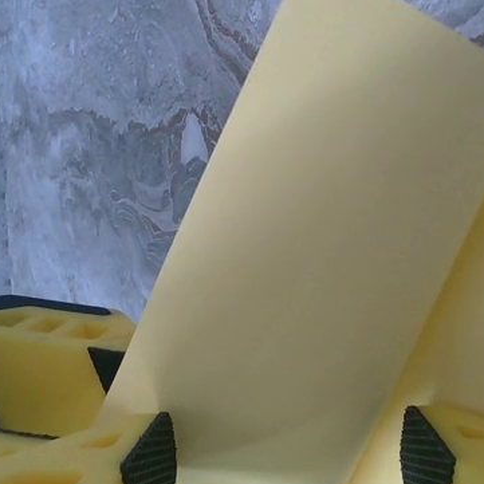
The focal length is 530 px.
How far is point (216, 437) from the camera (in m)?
0.096
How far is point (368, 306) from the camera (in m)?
0.086
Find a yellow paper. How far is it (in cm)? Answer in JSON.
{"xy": [372, 125], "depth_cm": 7.8}
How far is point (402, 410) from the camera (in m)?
0.096
